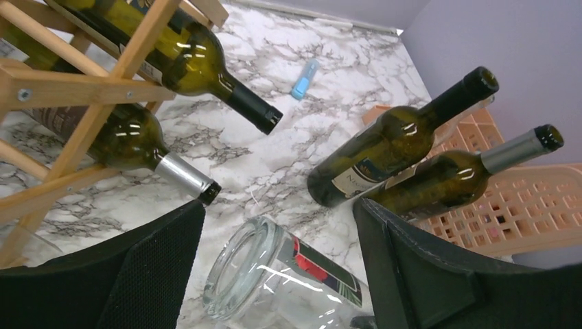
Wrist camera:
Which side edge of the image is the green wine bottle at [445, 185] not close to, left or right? left
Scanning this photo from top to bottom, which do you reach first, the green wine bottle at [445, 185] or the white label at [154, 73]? the white label
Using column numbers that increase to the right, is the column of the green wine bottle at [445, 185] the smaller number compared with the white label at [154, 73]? no
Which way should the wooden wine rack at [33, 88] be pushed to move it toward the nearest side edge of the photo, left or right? left
